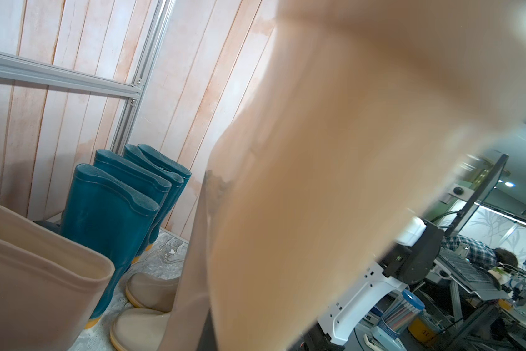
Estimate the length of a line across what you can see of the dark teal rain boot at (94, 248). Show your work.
Real size ≈ 12.9 cm
Opposite edges: (61, 230), (127, 267)
Size in pixels = sqrt((127 - 61)^2 + (267 - 230)^2) = 76 px
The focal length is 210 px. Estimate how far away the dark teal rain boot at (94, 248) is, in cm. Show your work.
Distance from the camera = focal length * real size / size in pixels = 210 * 12.9 / 76 = 35.6 cm
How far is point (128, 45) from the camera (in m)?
0.60
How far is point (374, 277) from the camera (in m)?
0.46
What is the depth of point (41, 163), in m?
0.50
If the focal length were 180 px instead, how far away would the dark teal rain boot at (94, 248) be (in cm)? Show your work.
Distance from the camera = focal length * real size / size in pixels = 180 * 12.9 / 76 = 30.6 cm
